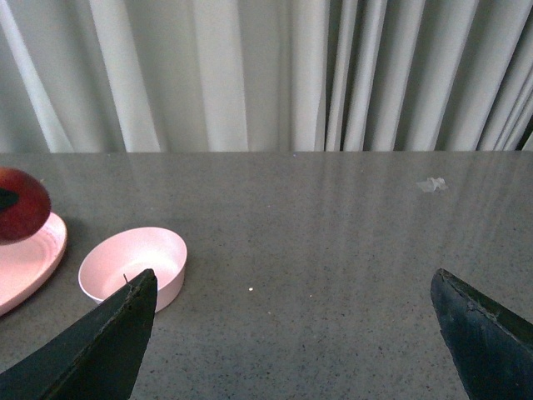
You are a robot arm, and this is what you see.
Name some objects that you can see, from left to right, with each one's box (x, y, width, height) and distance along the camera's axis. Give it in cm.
1. pink plate: [0, 212, 67, 104], 43.1 cm
2. pink bowl: [78, 227, 109, 85], 41.6 cm
3. white plastic scrap: [416, 178, 32, 14], 60.5 cm

